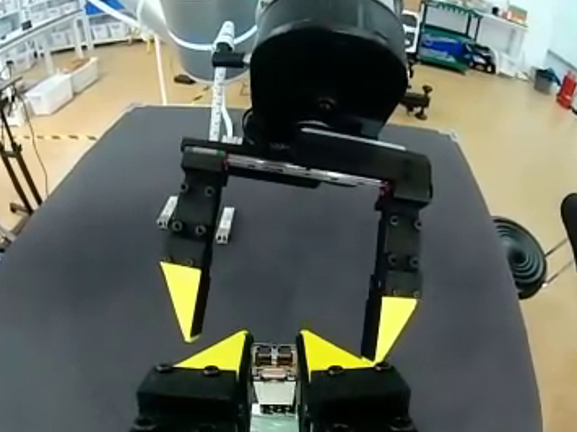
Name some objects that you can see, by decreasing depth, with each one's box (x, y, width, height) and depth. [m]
1. white box: [68, 57, 30, 37]; 2.690 m
2. white box: [26, 73, 47, 42]; 2.378 m

